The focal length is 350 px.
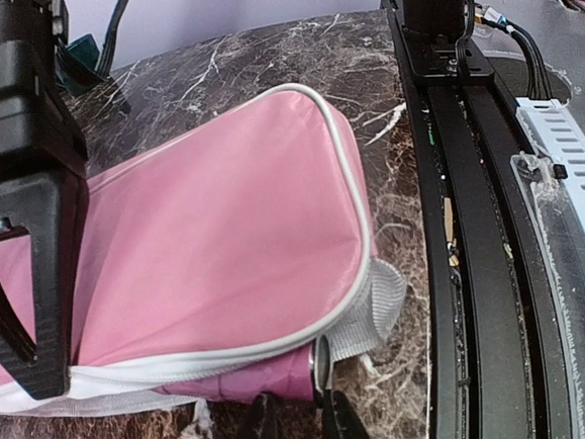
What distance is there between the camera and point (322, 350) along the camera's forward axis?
0.310ft

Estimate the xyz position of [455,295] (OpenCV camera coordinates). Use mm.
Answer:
(74, 35, 144)

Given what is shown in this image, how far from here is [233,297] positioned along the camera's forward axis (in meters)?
0.102

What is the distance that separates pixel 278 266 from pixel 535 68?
0.294m

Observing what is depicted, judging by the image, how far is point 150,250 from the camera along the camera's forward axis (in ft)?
0.392

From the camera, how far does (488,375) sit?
4.44 inches

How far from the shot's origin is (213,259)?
112mm

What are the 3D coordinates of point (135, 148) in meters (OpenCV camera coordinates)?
(-0.147, -0.067, 0.299)

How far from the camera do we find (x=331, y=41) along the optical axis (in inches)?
13.90

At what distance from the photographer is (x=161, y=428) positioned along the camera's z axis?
0.129 m

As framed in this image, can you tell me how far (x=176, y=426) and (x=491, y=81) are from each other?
1.027ft

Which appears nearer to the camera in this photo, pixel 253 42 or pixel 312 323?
pixel 312 323

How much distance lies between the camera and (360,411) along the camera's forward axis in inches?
4.69

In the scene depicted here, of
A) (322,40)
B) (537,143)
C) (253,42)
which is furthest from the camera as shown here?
(253,42)

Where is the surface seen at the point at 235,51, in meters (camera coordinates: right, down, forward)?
(-0.072, -0.215, 0.404)

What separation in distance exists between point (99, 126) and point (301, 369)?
0.395 meters

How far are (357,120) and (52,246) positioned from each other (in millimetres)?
210

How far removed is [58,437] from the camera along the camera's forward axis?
13.0cm

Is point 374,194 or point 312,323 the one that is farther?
point 374,194

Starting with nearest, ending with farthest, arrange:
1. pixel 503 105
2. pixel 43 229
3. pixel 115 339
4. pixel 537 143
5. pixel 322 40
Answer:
pixel 43 229, pixel 115 339, pixel 537 143, pixel 503 105, pixel 322 40

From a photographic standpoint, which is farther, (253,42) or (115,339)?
(253,42)

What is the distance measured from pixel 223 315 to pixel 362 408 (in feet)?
0.226

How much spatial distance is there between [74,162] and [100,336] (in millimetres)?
59
